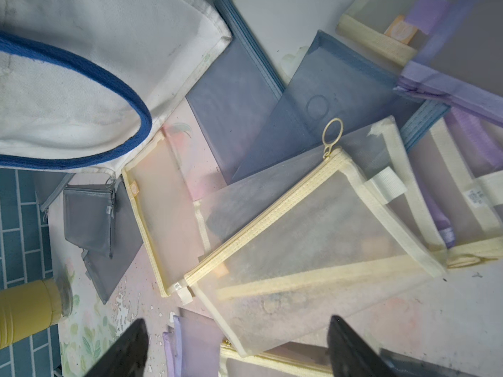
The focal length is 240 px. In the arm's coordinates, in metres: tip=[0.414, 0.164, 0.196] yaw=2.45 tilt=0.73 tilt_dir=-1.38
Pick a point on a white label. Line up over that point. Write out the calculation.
White label: at (475, 196)
Going straight down, the gripper lands at: (331, 242)
Error right in the picture: about 0.103 m
Error up in the picture: about 0.046 m
Picture right, in the arm's axes = (cos(yaw), sin(yaw)) = (cos(2.45), sin(2.45)) = (-0.770, 0.638)
Picture up, in the arm's axes = (-sin(yaw), cos(yaw)) = (-0.638, -0.770)
Move = error right * picture right + error up * picture up = 0.103 * (-0.770, 0.638) + 0.046 * (-0.638, -0.770) = (-0.109, 0.030) m
Goal = tip + move = (0.414, 0.164) + (-0.109, 0.030) = (0.305, 0.194) m
Length of the move = sqrt((-0.109)^2 + 0.030^2) = 0.113 m
Lined up to begin with (within 0.02 m)? 0.113 >= 0.02, so no
